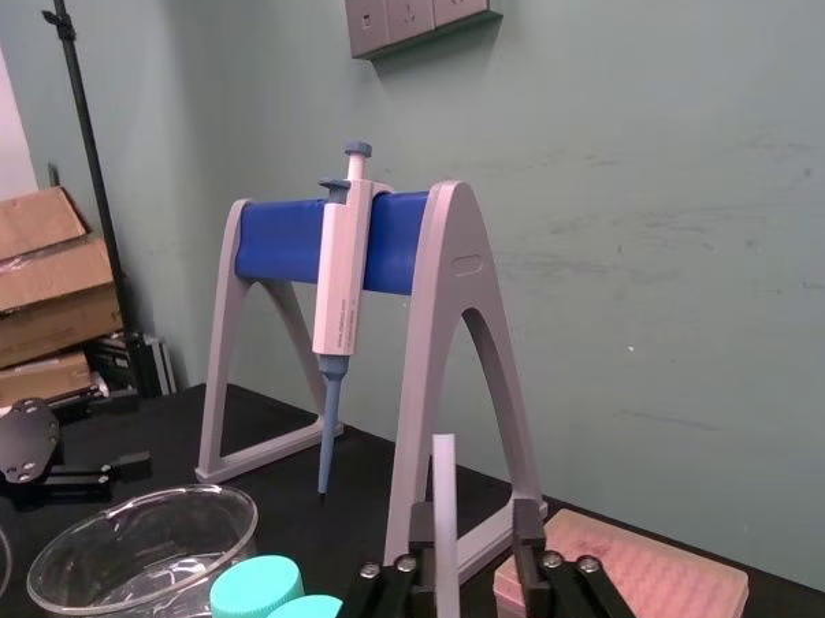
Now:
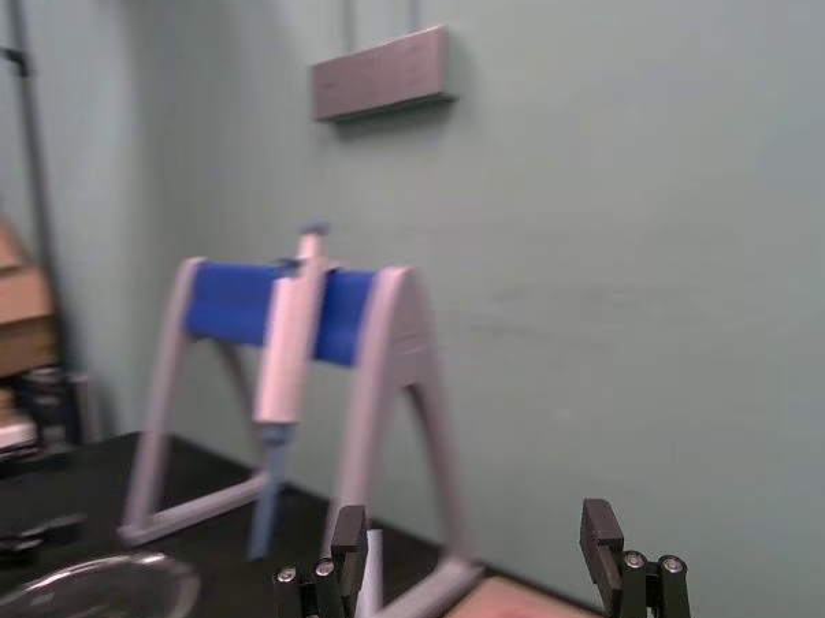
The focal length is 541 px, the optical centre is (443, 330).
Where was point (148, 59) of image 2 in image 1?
[183, 13]
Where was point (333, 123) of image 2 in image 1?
[372, 60]
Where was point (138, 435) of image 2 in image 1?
[203, 387]
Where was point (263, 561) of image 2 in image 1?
[326, 498]
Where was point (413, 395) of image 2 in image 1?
[472, 327]
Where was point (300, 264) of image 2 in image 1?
[345, 187]
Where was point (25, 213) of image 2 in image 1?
[85, 185]
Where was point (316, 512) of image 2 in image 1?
[378, 453]
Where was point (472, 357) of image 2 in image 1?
[529, 295]
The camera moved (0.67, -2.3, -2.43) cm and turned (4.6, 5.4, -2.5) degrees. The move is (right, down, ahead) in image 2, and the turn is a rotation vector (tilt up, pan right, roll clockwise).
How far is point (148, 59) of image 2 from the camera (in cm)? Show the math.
Same point in image 1: (183, 13)
Lens distortion: small
Without the rotation = (183, 13) rotated by (-4.6, -5.4, 2.5) degrees = (144, 43)
Shift in y = 43 - 59 = -16 px
Pixels from centre = 43 - 330 = -287 px
Depth = (focal length * move down - pixels from centre * move ahead) / shift = (541 * (-2.3) - (-287) * (-2.43)) / (-16) = (-1244.3 - 697.41) / (-16) = -1941.71 / (-16) = 121.4 cm
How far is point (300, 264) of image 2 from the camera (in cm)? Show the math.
Same point in image 1: (345, 187)
Lens distortion: small
Without the rotation = (345, 187) rotated by (-4.6, -5.4, 2.5) degrees = (299, 225)
Shift in y = 225 - 264 = -39 px
Pixels from centre = 225 - 330 = -105 px
Depth = (focal length * move down - pixels from centre * move ahead) / shift = (541 * (-2.3) - (-105) * (-2.43)) / (-39) = (-1244.3 - 255.15) / (-39) = -1499.45 / (-39) = 38.4 cm
